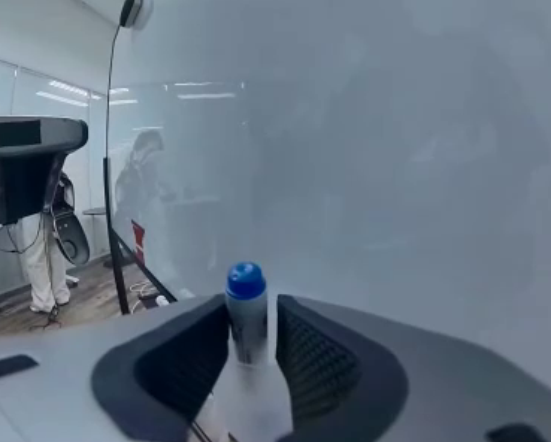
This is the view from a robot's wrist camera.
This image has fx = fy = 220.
Locate a marker and estimate the distance from the camera (centimeters).
<245, 329>, 10.3 centimetres
The spot at <151, 203>: less than 70 centimetres from camera?
Yep
